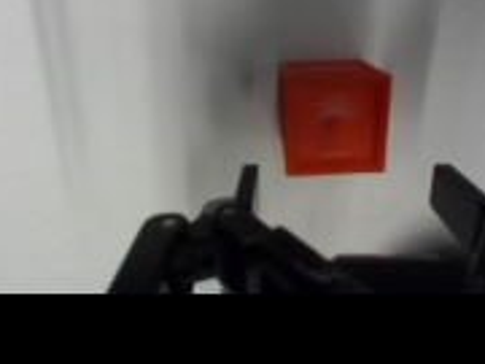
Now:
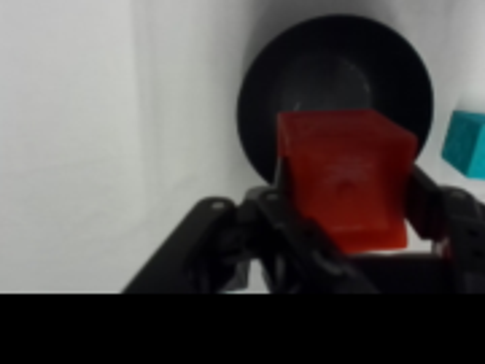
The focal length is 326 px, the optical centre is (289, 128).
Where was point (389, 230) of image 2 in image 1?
moved
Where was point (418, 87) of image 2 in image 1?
out of view
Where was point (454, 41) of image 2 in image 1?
out of view
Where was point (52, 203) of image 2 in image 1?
out of view
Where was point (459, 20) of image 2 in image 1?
out of view
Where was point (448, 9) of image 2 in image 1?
out of view
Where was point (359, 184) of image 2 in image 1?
moved
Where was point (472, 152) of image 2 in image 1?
out of view
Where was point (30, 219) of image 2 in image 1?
out of view
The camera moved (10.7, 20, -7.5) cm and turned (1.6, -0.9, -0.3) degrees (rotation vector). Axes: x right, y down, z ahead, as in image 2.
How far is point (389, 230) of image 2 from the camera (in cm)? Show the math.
Same point in image 1: it moved, so can't triangulate
Depth by eye ~ 14.1 cm
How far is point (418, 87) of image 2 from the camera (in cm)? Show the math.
Same point in image 1: out of view, so can't triangulate
Depth by eye ~ 29.2 cm
